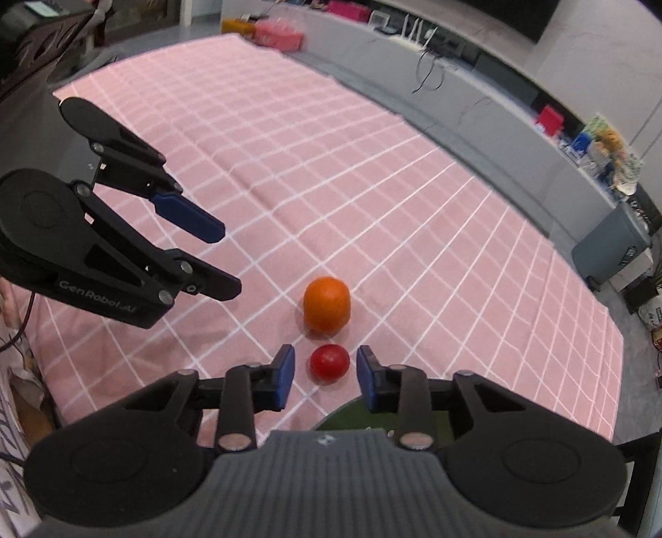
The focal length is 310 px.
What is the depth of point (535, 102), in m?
1.194
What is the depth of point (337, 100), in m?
0.482
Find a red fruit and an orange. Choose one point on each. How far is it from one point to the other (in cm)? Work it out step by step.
Red fruit: pixel (329, 363), depth: about 22.2 cm
Orange: pixel (327, 305), depth: about 22.9 cm
Difference in the image plane: about 4.2 cm
Depth difference = 22.9 - 22.2 = 0.7 cm
Distance = sqrt(difference in the image plane^2 + depth difference^2) = sqrt(4.2^2 + 0.7^2) = 4.3 cm
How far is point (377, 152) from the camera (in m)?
0.416
